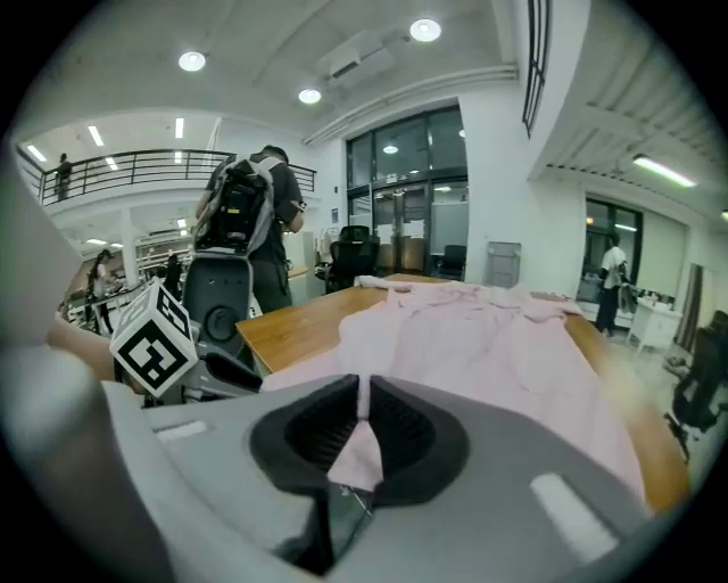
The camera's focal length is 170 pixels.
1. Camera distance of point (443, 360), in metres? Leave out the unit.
0.29
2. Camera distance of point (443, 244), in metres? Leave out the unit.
3.87
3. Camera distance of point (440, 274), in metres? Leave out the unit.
3.57
